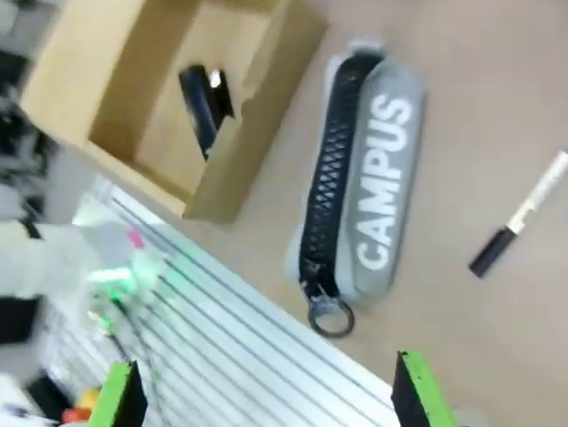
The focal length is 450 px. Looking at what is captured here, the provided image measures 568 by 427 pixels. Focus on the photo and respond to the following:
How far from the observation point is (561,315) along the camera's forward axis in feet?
1.102

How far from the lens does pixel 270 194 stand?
47.6 centimetres

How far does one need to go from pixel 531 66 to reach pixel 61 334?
915 mm

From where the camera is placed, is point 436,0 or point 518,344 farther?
point 436,0

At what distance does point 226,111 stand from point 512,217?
316mm

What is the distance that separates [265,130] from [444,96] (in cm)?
18.0

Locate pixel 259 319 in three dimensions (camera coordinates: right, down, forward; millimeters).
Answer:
(-35, 151, 636)

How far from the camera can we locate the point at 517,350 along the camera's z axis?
1.151 ft

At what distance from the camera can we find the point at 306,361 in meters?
0.598

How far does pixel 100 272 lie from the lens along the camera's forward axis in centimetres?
68.3

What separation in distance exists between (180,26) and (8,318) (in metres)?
2.071

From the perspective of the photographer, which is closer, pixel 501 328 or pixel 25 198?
pixel 501 328

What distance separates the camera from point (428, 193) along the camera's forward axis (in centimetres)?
40.1

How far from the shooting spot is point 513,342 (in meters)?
0.353

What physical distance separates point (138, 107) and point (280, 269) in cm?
27.1

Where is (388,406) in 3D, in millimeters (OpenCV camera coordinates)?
(140, 246, 541)

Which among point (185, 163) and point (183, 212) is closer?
point (183, 212)

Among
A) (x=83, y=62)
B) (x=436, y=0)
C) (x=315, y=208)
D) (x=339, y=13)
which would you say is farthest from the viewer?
(x=83, y=62)

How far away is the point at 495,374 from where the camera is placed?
0.358m

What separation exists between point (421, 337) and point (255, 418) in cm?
34.4

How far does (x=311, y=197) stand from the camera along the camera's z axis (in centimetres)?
35.0

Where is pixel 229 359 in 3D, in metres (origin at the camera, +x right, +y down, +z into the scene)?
(-0.080, 0.217, 0.652)

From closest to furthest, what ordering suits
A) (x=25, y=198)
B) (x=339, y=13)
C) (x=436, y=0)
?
(x=436, y=0), (x=339, y=13), (x=25, y=198)
